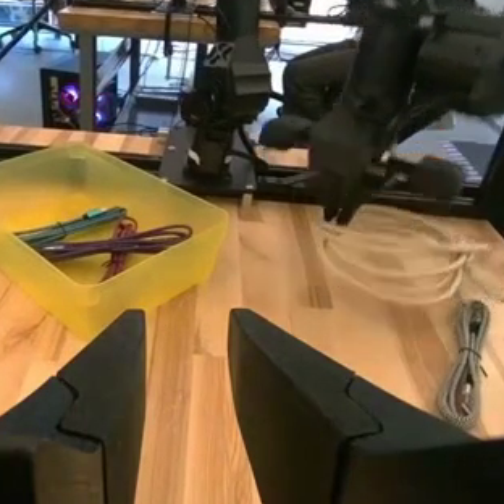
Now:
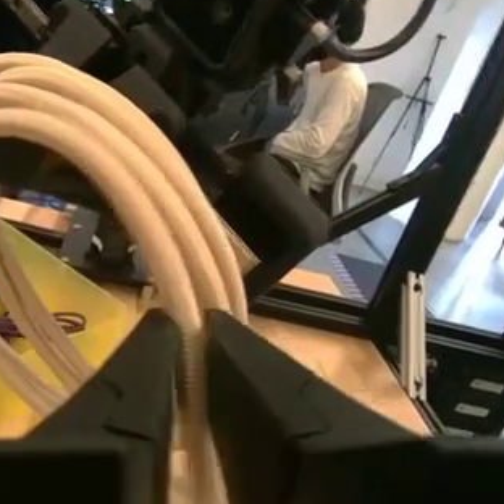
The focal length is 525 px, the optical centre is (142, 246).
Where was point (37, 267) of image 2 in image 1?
[142, 189]
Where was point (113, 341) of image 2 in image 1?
[217, 246]
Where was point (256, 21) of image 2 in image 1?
moved
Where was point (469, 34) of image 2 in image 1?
out of view
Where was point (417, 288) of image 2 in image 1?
out of view
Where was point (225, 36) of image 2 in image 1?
moved
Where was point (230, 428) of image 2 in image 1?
on the gripper
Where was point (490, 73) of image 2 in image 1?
out of view
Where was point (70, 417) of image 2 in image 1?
on the gripper
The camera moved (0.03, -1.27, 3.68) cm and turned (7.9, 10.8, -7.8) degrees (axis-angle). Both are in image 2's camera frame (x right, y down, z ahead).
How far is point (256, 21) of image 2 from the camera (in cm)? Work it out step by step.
Match in image 1: it moved, so can't triangulate
Estimated depth ≈ 17.8 cm
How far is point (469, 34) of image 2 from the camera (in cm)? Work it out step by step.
Match in image 1: out of view, so can't triangulate
Estimated depth ≈ 382.6 cm
